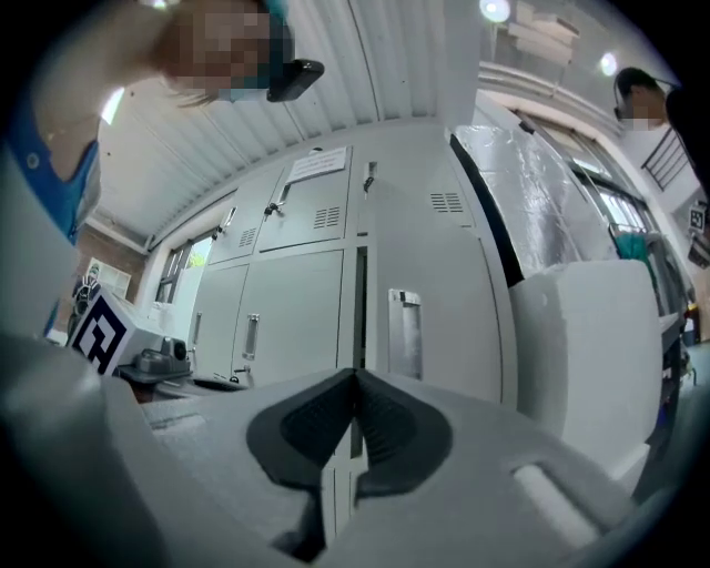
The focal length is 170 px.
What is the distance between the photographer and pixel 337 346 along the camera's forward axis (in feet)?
0.987

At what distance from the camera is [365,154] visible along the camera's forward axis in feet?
1.553

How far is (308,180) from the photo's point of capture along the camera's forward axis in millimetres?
496

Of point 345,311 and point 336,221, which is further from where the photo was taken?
point 336,221

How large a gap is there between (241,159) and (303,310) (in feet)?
7.267

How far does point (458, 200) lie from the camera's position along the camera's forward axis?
33.5cm

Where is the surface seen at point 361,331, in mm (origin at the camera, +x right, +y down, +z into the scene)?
(8, 89, 307)

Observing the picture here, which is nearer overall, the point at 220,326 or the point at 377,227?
the point at 377,227

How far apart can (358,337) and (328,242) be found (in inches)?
8.82

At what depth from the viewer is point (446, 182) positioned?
360 mm

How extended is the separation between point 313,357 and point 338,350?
5.5 cm

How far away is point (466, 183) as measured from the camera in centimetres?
34.6

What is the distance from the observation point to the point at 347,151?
1.662 ft

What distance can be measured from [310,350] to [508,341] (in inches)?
14.50

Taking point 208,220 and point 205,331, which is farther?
point 208,220

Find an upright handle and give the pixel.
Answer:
(404, 333)

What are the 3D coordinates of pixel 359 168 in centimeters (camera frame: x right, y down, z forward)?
(1.0, -35.4, 45.3)

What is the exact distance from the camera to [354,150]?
49.9cm
